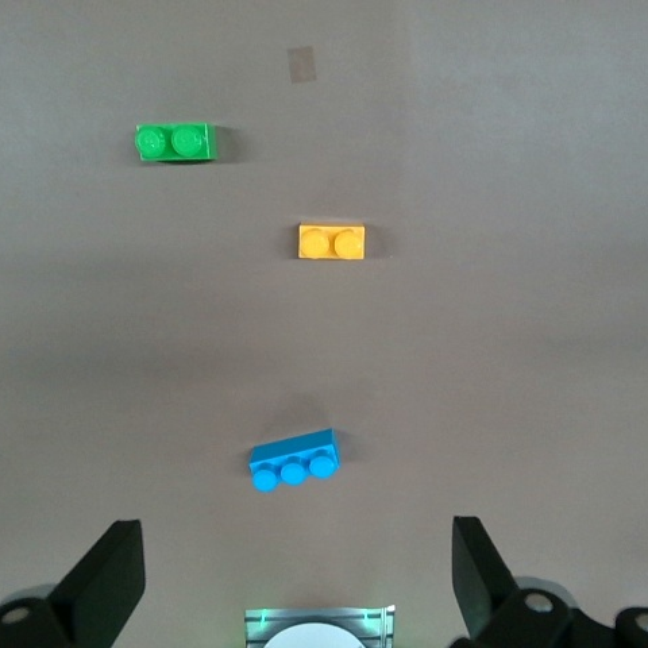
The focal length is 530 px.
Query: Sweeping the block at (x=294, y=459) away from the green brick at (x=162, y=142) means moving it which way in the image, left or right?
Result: right
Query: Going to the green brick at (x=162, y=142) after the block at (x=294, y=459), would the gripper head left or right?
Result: left
